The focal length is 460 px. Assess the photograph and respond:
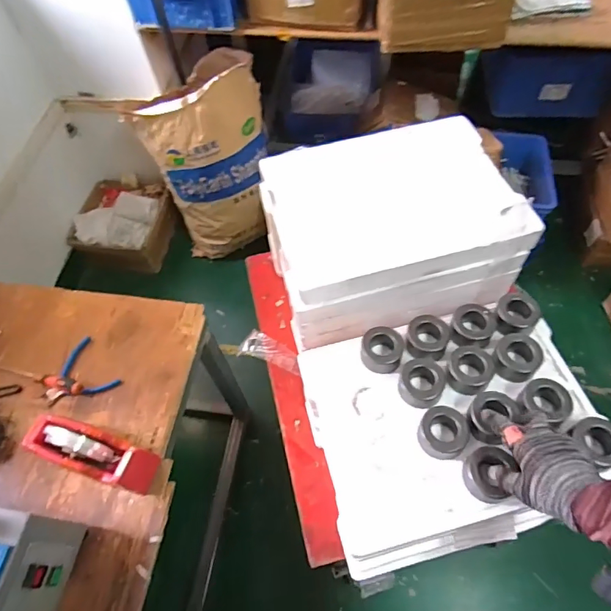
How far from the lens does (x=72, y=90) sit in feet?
5.137

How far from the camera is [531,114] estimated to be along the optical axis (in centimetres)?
167.5

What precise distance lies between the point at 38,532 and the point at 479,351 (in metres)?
0.663

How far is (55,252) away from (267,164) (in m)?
1.226

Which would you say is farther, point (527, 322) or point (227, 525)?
point (227, 525)

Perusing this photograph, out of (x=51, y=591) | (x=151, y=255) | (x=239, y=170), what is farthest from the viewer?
(x=151, y=255)

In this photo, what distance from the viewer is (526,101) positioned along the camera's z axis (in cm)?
160.7

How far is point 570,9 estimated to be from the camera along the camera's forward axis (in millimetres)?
1214

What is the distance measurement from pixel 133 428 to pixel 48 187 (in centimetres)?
117.3

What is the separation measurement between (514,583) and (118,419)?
1138 mm

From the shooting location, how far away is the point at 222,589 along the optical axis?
121.7 cm

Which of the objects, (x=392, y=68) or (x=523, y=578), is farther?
(x=392, y=68)

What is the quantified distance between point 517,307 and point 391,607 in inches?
37.86

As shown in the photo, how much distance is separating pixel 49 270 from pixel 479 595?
172.0cm

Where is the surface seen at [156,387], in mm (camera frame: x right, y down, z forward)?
(-287, 159, 881)

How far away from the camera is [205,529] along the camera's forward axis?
4.206 ft

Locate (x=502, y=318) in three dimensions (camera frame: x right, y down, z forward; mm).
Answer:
(292, 19, 676)

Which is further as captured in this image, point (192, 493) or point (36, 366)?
point (192, 493)

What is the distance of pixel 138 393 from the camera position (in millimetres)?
875

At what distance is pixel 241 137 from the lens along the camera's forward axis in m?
1.454

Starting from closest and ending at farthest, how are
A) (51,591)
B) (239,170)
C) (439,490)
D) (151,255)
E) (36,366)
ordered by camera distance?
(439,490) → (51,591) → (36,366) → (239,170) → (151,255)

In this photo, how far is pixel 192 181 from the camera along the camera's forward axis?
1505 millimetres

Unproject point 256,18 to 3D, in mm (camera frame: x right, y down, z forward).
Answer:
(-135, -787, 1248)
